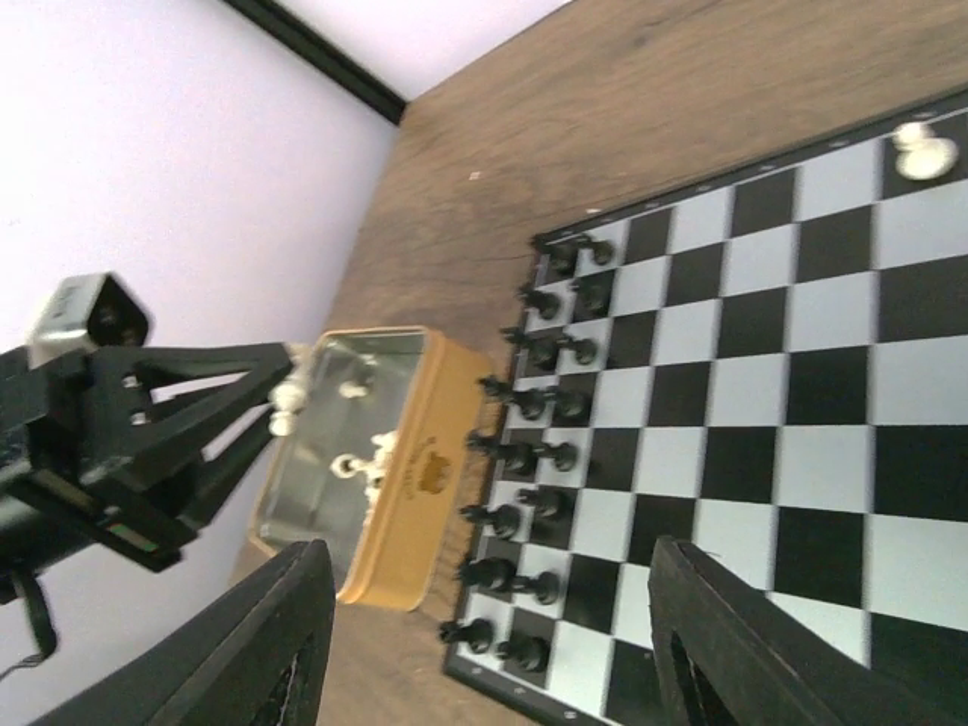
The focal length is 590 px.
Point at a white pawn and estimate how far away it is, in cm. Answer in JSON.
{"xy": [926, 158], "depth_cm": 22.4}
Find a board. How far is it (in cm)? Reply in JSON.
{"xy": [775, 381], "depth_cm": 24.3}
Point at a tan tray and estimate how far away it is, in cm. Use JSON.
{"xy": [425, 397], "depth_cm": 37.7}
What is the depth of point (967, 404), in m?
0.192
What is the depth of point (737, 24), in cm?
36.0
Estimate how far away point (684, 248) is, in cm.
30.5
